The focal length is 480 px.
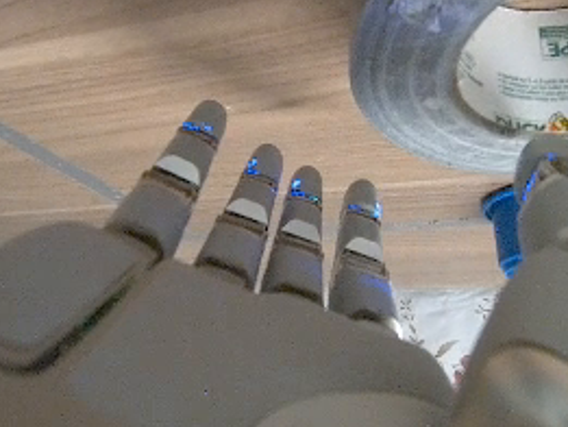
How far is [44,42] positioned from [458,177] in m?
0.239

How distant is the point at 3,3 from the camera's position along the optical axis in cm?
18.9

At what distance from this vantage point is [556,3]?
155 millimetres

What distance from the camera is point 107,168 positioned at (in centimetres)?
32.9

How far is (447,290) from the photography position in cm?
62.9

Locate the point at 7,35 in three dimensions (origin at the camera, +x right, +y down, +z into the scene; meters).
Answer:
(-0.114, -0.069, 0.208)

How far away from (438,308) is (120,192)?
1.442 ft

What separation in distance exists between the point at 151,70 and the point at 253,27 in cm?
5.8

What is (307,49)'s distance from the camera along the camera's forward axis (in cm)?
20.0

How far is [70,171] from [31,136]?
0.149ft

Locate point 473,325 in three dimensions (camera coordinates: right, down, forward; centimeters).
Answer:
(24.5, 13.1, 61.0)

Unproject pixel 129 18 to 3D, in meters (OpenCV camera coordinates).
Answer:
(-0.060, -0.071, 0.191)

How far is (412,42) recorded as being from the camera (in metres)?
0.115

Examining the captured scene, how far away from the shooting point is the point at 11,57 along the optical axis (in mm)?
222

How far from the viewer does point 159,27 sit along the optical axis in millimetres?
195

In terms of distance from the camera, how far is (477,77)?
14.8 cm

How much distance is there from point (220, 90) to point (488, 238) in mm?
294

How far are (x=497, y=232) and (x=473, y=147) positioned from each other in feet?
0.610
